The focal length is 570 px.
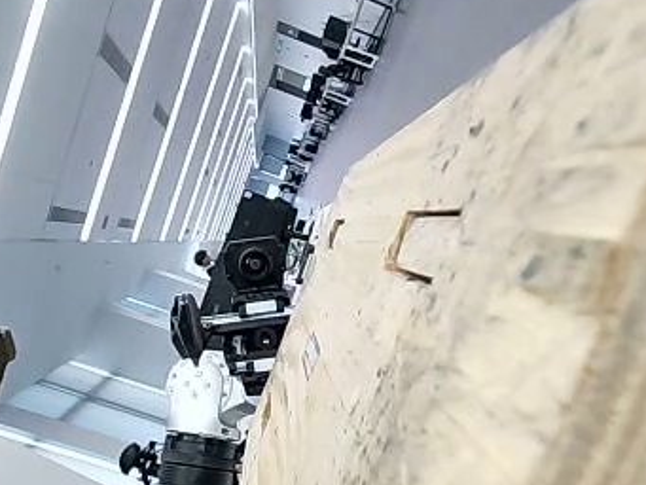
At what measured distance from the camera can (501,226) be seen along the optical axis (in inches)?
2.53

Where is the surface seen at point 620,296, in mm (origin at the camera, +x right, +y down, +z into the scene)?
(22, 4, 44)

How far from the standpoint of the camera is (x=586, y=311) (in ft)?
0.143

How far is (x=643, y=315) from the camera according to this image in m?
0.044

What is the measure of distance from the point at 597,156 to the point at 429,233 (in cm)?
4.1

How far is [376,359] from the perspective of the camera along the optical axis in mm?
93

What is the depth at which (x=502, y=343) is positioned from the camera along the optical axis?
5.4 cm

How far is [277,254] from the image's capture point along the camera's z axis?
14.84 inches

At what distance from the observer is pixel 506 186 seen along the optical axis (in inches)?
2.64

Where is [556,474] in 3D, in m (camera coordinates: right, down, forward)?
(0.018, 0.018, 0.045)

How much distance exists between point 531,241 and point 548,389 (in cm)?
1.6

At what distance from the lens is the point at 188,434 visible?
425 millimetres

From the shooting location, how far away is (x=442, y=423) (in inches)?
2.35

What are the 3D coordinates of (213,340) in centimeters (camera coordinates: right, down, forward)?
(-8.1, 7.2, 41.3)
